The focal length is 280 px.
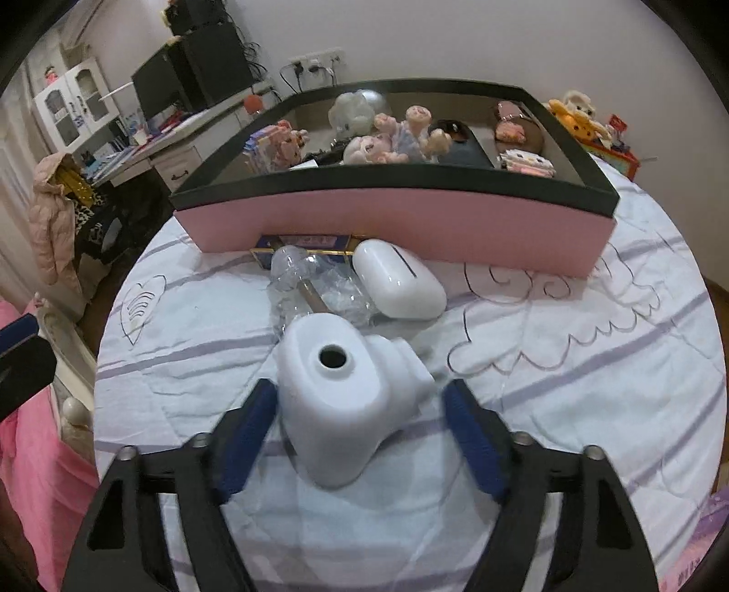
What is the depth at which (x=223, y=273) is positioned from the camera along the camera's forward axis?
181 millimetres

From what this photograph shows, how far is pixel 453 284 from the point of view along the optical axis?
5.60 inches

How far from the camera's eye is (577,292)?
4.84 inches

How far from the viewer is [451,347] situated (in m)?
0.124

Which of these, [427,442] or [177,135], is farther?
[177,135]

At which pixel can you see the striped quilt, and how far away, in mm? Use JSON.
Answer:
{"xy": [570, 410], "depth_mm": 93}

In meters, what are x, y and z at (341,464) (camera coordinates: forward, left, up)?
(0.086, 0.006, -0.052)

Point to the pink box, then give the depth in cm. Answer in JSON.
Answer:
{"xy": [410, 228], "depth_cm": 13.9}

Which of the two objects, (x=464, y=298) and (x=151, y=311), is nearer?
(x=464, y=298)

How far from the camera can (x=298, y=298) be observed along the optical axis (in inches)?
5.31

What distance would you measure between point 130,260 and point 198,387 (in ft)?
6.776

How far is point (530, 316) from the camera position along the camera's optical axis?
123 mm

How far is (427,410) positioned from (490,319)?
5.4cm

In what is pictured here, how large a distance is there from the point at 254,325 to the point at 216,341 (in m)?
0.026

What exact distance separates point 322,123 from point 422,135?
0.207 meters

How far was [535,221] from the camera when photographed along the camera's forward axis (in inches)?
4.39

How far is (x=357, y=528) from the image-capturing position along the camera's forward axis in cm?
8.6

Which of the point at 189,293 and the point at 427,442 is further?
the point at 189,293

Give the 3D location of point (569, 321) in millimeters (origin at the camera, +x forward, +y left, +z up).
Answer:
(115, -109, -5)
